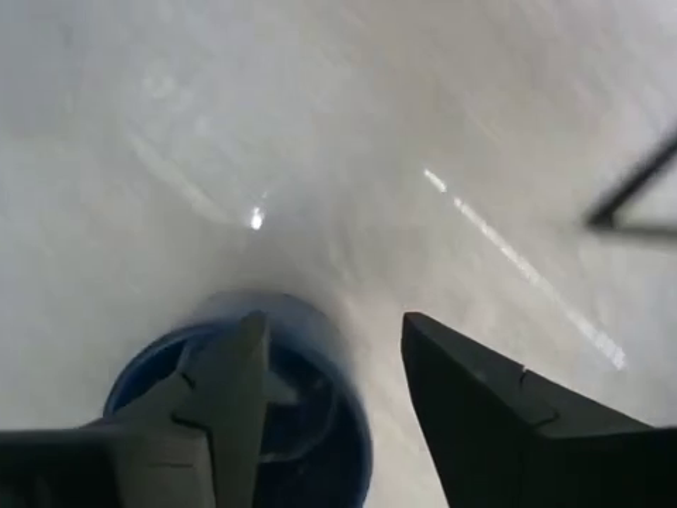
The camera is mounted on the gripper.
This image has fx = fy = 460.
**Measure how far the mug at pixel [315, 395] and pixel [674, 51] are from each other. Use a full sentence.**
From the mug at pixel [315, 395] to pixel [674, 51] it is 25.0 centimeters.

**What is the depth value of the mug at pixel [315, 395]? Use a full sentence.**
From the lens, the mug at pixel [315, 395] is about 23.1 centimeters away.

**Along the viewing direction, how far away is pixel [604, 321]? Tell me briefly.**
The camera's distance to pixel [604, 321] comes out to 25.2 centimeters.

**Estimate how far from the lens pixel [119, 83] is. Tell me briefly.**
The range from the camera to pixel [119, 83] is 22.8 centimeters.

